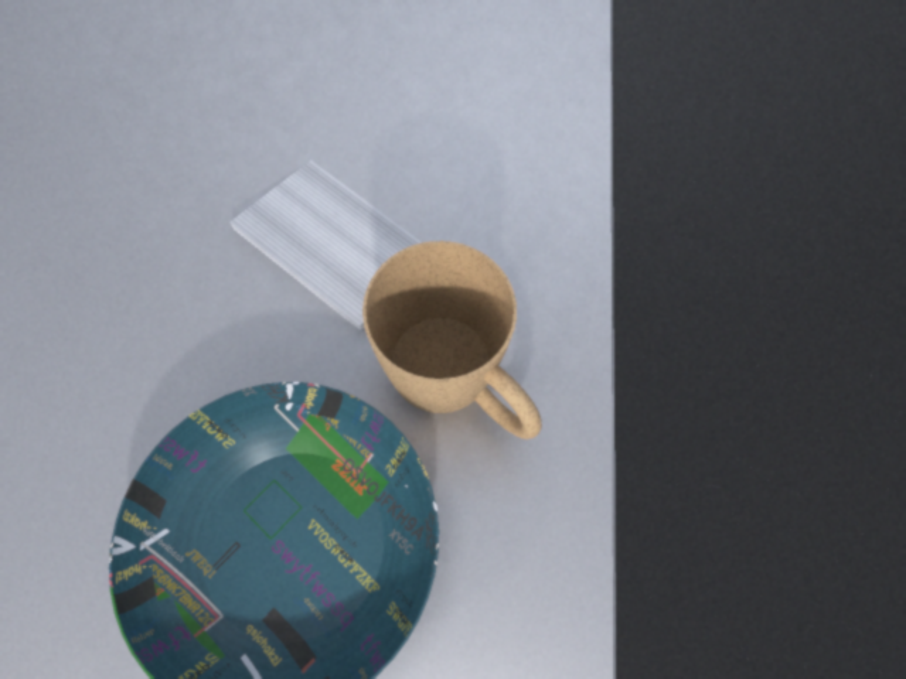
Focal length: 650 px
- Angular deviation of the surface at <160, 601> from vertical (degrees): 41
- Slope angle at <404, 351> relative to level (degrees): 1
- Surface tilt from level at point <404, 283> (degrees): 86
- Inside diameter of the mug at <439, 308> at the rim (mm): 71
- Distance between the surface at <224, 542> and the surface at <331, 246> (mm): 184
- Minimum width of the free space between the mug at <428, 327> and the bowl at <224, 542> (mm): 16
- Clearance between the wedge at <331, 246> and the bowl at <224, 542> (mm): 55
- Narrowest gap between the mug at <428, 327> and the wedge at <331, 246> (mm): 19
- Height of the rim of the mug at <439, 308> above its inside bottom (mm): 80
